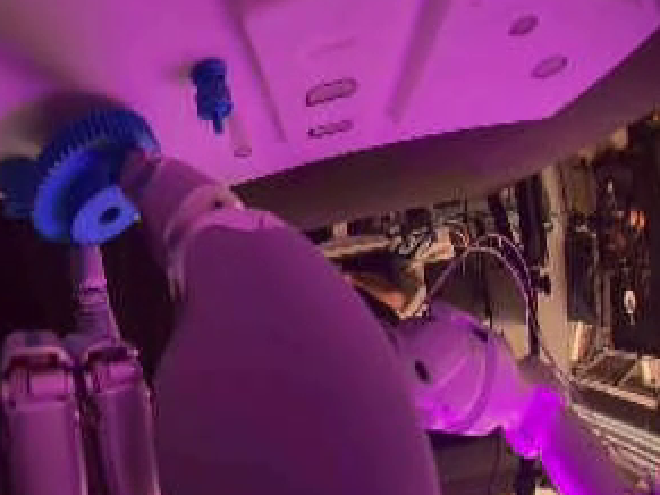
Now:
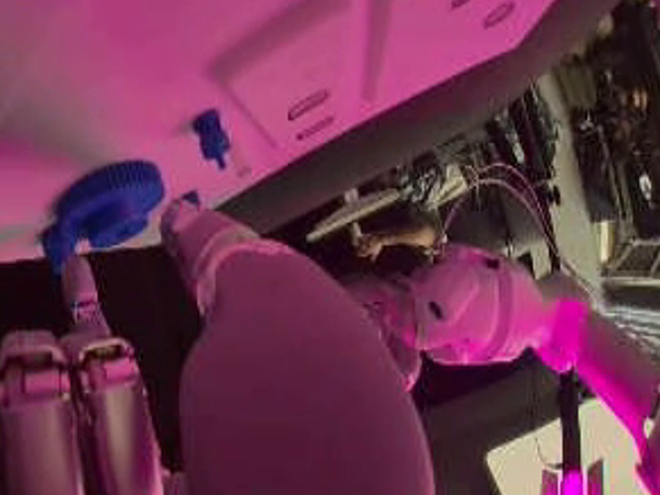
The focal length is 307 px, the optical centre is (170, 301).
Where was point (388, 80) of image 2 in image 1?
[423, 98]
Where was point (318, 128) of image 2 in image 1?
[334, 130]
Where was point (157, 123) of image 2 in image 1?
[152, 57]
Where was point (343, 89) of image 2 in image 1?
[373, 89]
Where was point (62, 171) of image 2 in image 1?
[26, 85]
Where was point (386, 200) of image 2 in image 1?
[374, 246]
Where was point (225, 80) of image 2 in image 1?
[243, 15]
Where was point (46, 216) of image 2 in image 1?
[6, 144]
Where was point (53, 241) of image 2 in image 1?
[10, 177]
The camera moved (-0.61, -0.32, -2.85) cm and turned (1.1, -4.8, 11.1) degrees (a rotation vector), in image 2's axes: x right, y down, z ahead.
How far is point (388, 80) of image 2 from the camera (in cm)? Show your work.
Match in image 1: (423, 98)
Lens distortion: too large to triangulate
Estimated depth ≈ 13.6 cm
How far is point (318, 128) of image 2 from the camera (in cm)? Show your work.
Match in image 1: (334, 130)
Lens distortion: too large to triangulate
Estimated depth ≈ 17.2 cm
